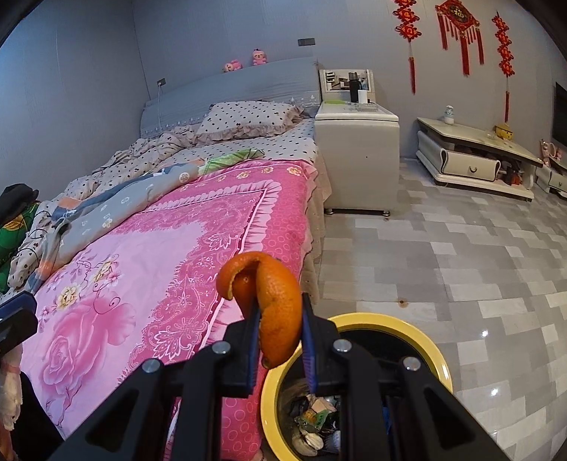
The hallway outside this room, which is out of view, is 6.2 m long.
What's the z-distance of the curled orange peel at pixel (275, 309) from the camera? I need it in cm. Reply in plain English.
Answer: 9.5 centimetres, roughly.
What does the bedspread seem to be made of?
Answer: Fabric
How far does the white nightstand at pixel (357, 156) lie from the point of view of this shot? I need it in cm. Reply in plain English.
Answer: 112.5 centimetres.
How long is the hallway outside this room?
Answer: The hallway is 6.2 m long.
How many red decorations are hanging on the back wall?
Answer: There are three red decorations hanging on the wall.
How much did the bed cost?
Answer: Can't tell from the photo
